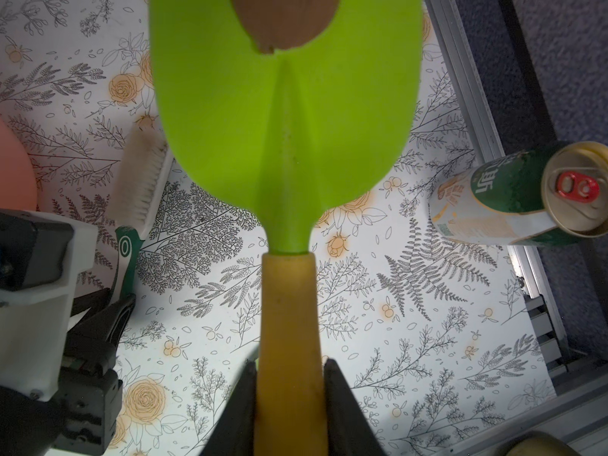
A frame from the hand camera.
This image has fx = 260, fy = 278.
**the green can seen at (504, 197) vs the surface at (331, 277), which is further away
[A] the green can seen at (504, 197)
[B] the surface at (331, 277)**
B

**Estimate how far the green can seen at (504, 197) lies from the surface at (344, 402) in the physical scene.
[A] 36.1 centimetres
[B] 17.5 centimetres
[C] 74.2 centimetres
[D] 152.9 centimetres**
B

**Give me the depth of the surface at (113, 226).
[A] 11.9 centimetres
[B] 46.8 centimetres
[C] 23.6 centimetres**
C

